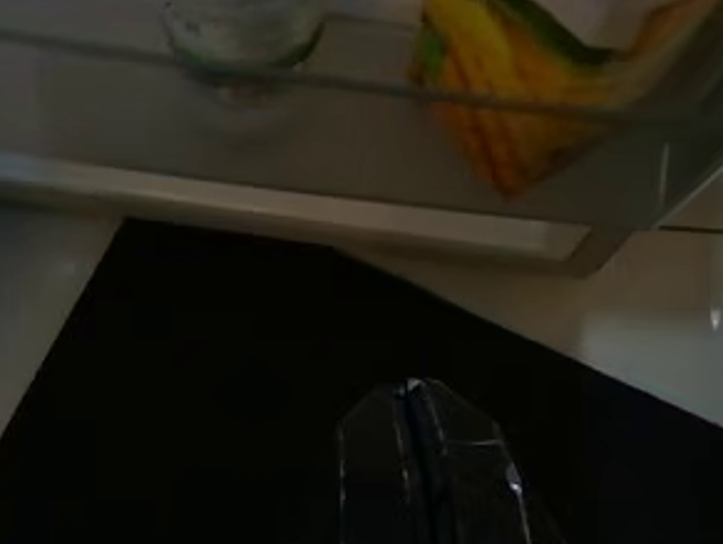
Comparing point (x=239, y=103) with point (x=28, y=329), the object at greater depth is point (x=28, y=329).
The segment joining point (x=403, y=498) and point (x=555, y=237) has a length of 23.5 inches.
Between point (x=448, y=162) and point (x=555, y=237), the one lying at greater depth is point (x=555, y=237).
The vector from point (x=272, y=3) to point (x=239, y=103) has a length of 1.7 inches.
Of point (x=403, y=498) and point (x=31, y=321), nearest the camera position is point (x=403, y=498).
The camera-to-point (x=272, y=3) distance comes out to 13.1 inches.
